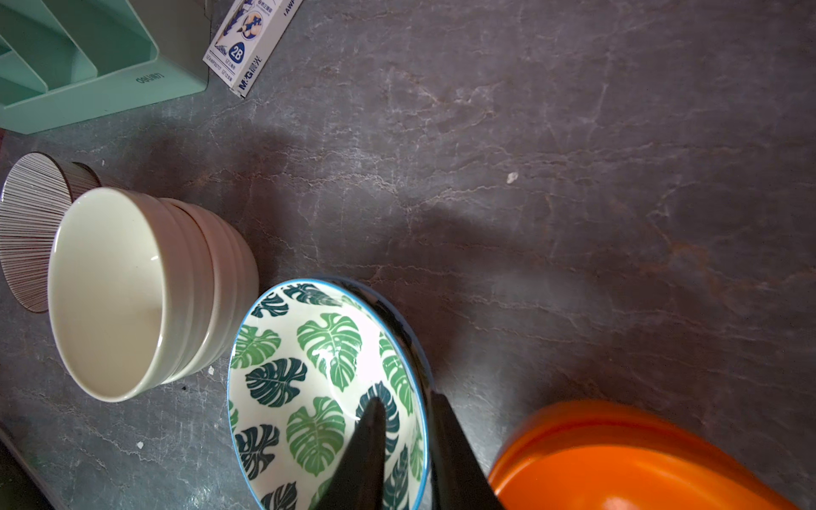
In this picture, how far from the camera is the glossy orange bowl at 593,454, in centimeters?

That's 9.8cm.

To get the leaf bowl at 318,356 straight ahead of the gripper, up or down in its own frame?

Shift down.

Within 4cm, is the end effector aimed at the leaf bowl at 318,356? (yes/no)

no

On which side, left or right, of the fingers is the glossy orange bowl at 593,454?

I'd say right.

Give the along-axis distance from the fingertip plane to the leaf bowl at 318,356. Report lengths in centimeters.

I'd say 7.5cm.

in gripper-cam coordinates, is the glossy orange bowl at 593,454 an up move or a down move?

Down from the camera's view.

